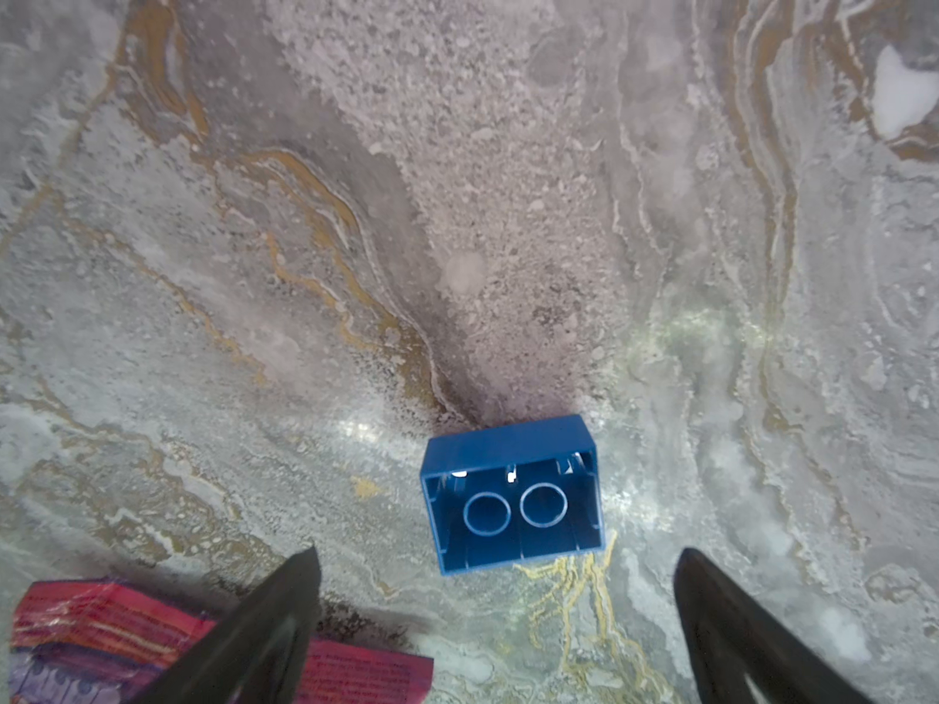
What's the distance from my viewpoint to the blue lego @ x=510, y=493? Maybe 111 millimeters.
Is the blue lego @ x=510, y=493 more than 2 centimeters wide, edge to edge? yes
